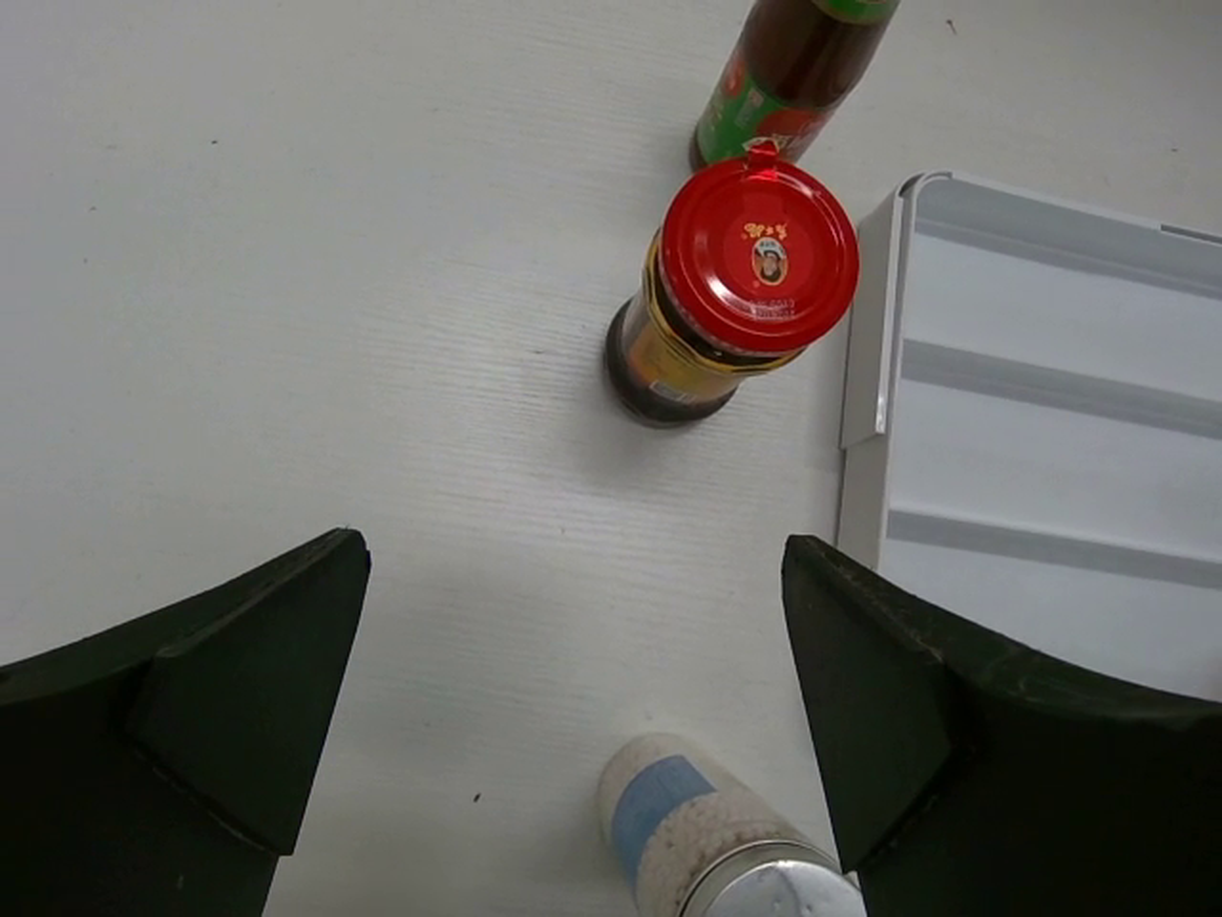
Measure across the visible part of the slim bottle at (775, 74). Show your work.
Physical span ~ 4.7 cm
Edges: (734, 54), (837, 105)
Span in the image = sqrt((837 - 734)**2 + (105 - 54)**2) = 115 px
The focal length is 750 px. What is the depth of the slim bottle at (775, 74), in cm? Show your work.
Distance from the camera = focal length * physical span / span in the image = 750 * 4.7 / 115 = 30.7 cm
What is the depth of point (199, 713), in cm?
9.1
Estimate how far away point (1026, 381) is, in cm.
38.7
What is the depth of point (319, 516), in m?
0.335
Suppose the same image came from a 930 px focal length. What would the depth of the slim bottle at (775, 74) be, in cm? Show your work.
Distance from the camera = focal length * physical span / span in the image = 930 * 4.7 / 115 = 38.0 cm
